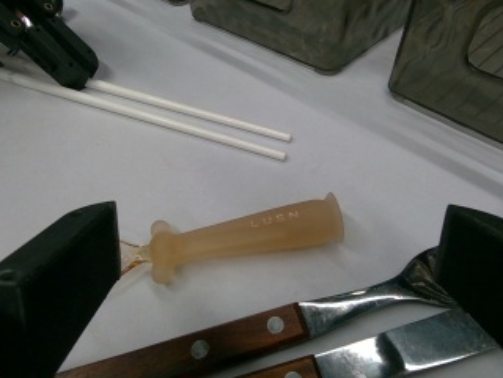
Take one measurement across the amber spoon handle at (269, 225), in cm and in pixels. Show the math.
Actual size ~ 8.4 cm
Edge pixels: (143, 257), (339, 208)
Size in the image = sqrt((339 - 143)**2 + (257 - 208)**2) = 202 px
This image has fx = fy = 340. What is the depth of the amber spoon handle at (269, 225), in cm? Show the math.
Distance = focal length * actual size / size in the image = 340 * 8.4 / 202 = 14.1 cm
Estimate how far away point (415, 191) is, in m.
0.156
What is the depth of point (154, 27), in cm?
28.9
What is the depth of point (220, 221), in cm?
15.7
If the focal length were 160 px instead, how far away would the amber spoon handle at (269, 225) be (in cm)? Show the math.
Distance = focal length * actual size / size in the image = 160 * 8.4 / 202 = 6.7 cm
